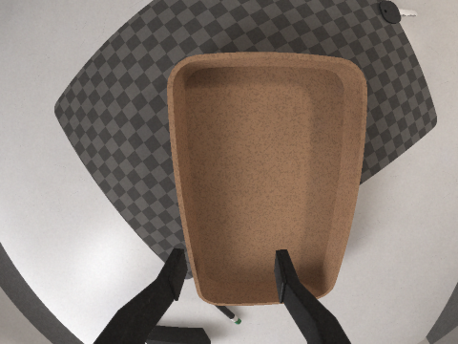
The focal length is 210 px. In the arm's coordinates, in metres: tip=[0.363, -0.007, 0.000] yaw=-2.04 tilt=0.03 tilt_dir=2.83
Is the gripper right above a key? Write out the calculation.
Key: pixel (393, 11)
Spot straight below the gripper: (234, 206)
Gap right in the picture ≈ 0.171 m
Gap up in the picture ≈ 0.214 m
Picture right, in the arm's axes = (cos(yaw), sin(yaw)) = (cos(-2.04), sin(-2.04)) = (-0.452, -0.892)
Picture up, in the arm's axes = (-sin(yaw), cos(yaw)) = (0.892, -0.452)
Move = gap right × picture right + gap up × picture up = 0.171 × (-0.452, -0.892) + 0.214 × (0.892, -0.452) = (0.114, -0.249) m
New position = tip + move = (0.363, -0.007) + (0.114, -0.249) = (0.477, -0.256) m
Distance to move = √(0.114² + (-0.249)²) = 0.274 m
Lined up (within 0.02 m)? 0.274 ≥ 0.02, so no
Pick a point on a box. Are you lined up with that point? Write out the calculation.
Box: pixel (177, 335)
Spot straight below the gripper: (234, 206)
Gap right in the picture ≈ -0.100 m
Gap up in the picture ≈ -0.243 m
Picture right, in the arm's axes = (cos(yaw), sin(yaw)) = (cos(-2.04), sin(-2.04)) = (-0.452, -0.892)
Picture up, in the arm's axes = (-sin(yaw), cos(yaw)) = (0.892, -0.452)
Move = gap right × picture right + gap up × picture up = -0.100 × (-0.452, -0.892) + (-0.243) × (0.892, -0.452) = (-0.172, 0.199) m
New position = tip + move = (0.363, -0.007) + (-0.172, 0.199) = (0.191, 0.192) m
Distance to move = √((-0.172)² + 0.199²) = 0.263 m
Lined up (within 0.02 m)? 0.263 ≥ 0.02, so no
